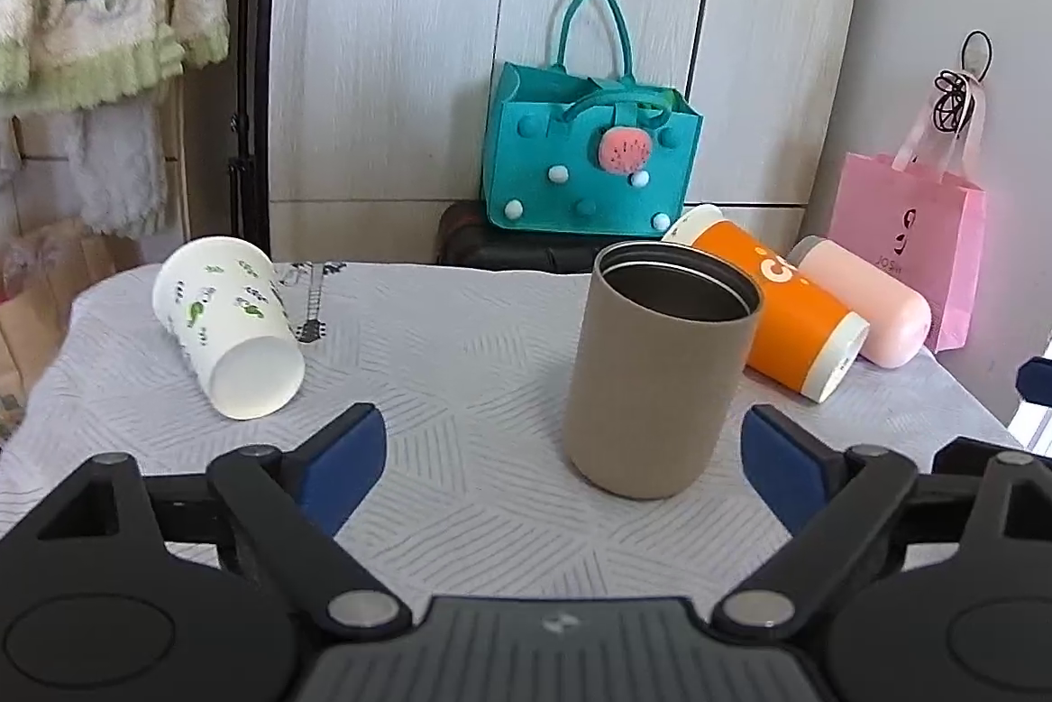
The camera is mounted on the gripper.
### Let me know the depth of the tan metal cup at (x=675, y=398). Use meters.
0.267 meters.

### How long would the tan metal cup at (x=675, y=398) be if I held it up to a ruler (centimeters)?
11.8 centimeters.

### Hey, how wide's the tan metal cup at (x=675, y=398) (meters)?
0.070 meters.

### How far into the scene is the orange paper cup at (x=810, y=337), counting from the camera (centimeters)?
37.0 centimeters.

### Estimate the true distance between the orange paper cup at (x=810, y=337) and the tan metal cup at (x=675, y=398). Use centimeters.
14.4 centimeters.

